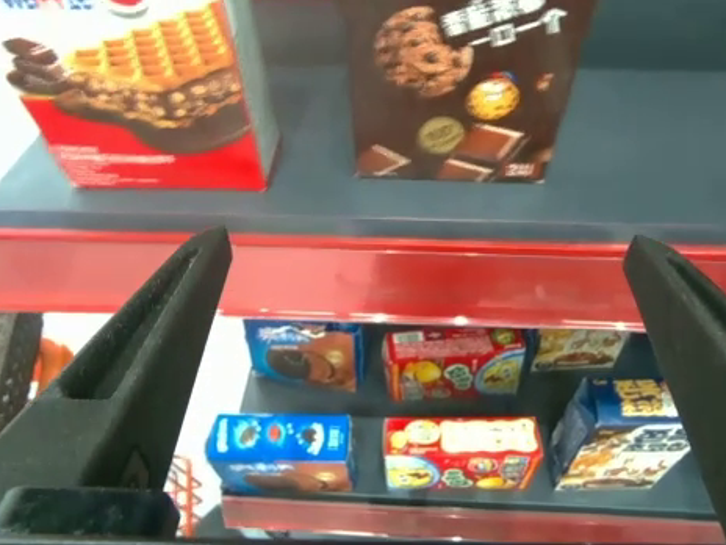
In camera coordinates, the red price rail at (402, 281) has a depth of 197 mm.
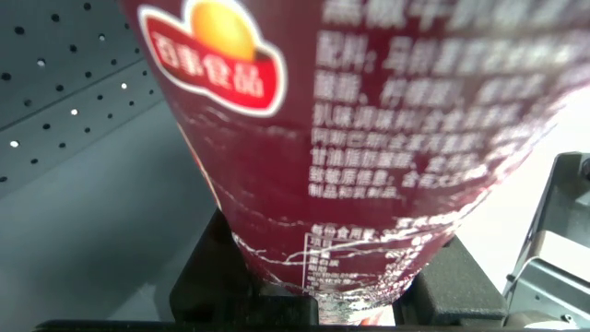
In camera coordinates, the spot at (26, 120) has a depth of 246 mm.
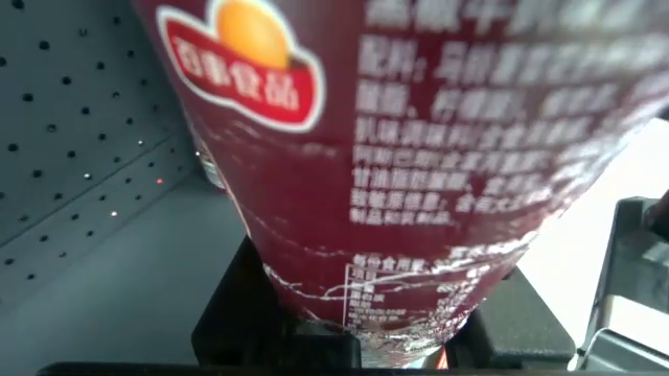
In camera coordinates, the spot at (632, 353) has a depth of 386 mm.
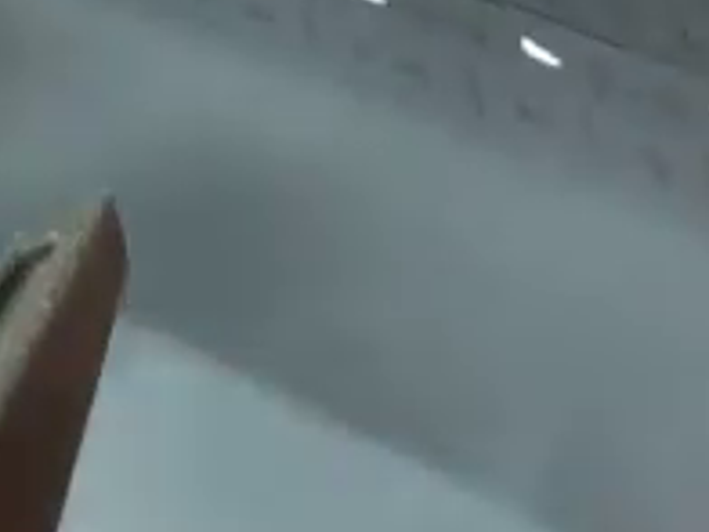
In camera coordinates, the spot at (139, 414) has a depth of 365 mm.
